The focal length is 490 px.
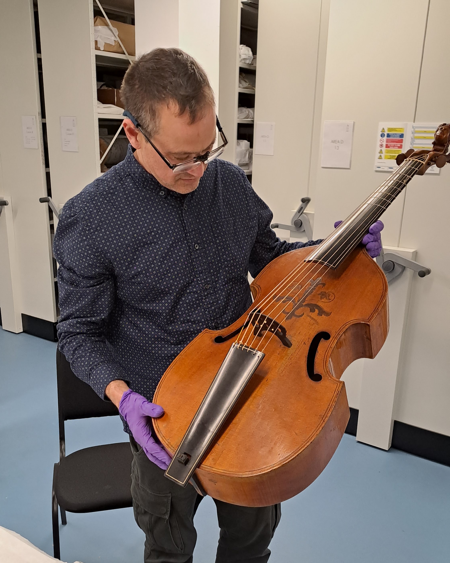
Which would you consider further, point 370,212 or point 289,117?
point 289,117

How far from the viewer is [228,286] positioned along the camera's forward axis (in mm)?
1238

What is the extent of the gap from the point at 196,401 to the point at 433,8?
6.10ft

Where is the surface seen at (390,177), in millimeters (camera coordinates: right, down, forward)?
(481, -303, 1416)

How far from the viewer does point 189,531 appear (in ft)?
4.25

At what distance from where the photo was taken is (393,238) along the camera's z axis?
222 centimetres

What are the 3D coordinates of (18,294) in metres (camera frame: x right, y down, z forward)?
(-1.52, 0.10, 3.59)

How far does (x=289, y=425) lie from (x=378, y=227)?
0.71m

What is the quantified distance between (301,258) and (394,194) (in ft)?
1.00

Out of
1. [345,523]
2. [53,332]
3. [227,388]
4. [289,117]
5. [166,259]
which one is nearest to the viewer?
[227,388]

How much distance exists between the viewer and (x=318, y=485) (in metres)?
2.20

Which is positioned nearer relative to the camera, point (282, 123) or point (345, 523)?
point (345, 523)

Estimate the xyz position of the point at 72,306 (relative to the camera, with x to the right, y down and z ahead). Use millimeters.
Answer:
(-352, 58, 1127)

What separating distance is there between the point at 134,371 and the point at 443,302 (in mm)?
1531

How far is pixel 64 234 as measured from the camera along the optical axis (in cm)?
115

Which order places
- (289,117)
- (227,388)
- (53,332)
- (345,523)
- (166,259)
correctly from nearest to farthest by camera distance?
(227,388)
(166,259)
(345,523)
(289,117)
(53,332)

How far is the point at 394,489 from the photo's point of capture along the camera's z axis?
2.18 metres

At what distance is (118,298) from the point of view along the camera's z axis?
3.93ft

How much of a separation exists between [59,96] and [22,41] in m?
0.43

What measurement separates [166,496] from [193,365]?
40 cm

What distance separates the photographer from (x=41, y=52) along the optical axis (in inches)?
122

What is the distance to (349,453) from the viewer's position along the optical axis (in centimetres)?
241

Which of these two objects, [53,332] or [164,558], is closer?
[164,558]
